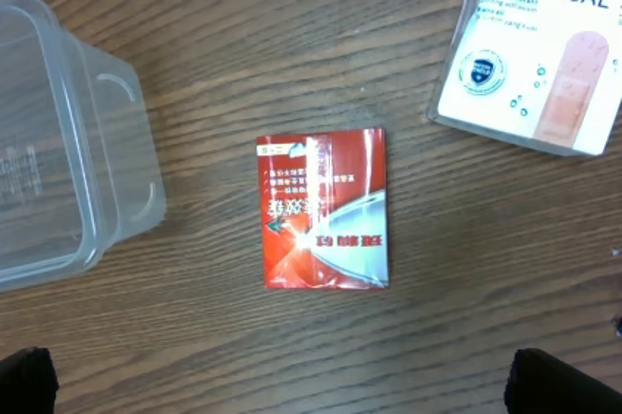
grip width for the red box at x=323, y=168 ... 0.067 metres.
